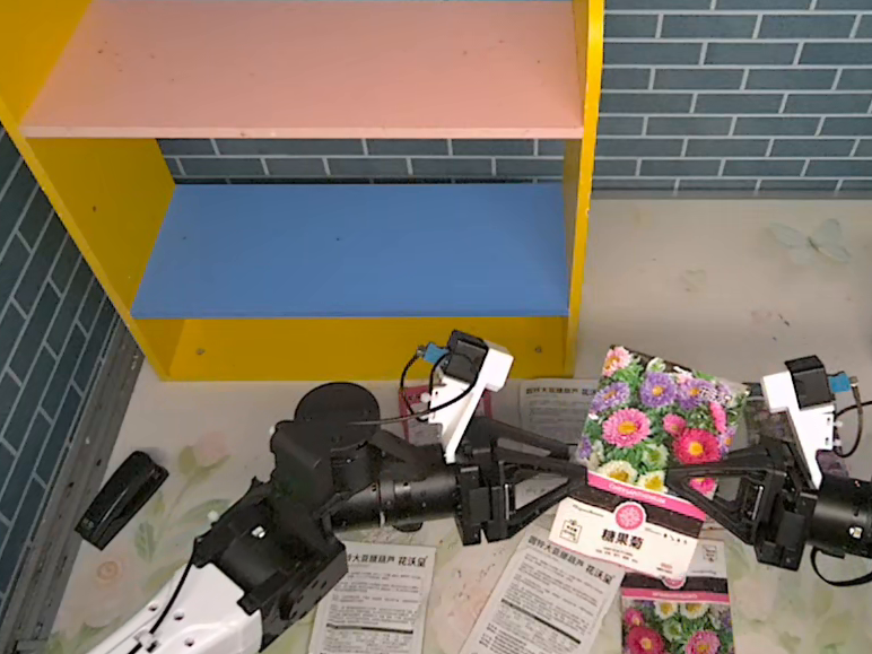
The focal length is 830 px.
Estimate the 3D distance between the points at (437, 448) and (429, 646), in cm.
32.0
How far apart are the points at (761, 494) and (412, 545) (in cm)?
42.8
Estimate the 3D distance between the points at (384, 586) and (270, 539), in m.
0.33
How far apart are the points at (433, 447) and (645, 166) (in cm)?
70.8
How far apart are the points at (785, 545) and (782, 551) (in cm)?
0.6
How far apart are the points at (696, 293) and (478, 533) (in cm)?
61.2
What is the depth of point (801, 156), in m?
1.22
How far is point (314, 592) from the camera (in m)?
0.57
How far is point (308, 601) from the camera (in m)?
0.56
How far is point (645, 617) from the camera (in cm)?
85.0
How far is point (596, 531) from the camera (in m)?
0.66
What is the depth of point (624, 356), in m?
0.65
